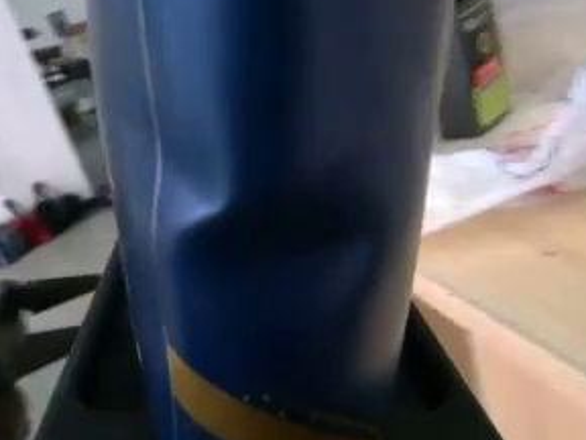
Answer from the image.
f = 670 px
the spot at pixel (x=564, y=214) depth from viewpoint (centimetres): 40.6
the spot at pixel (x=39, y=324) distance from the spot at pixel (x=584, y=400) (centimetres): 41.3
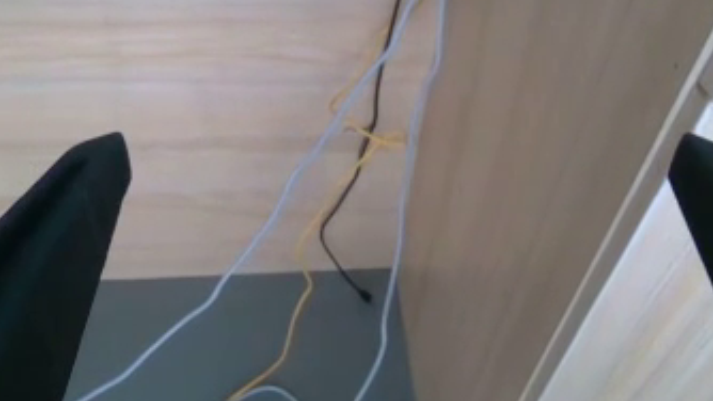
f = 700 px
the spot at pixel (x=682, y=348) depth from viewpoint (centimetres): 53.4
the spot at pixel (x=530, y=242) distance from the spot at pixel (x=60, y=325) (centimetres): 51.8
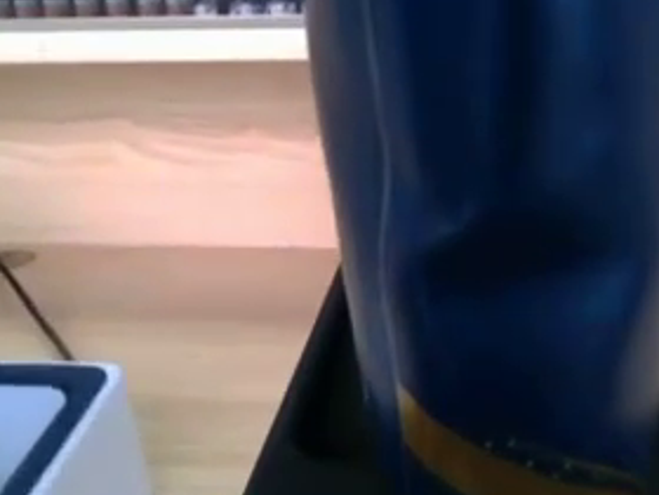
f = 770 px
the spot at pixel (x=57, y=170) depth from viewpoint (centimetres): 62.4
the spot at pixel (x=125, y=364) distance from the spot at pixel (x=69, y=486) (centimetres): 18.8
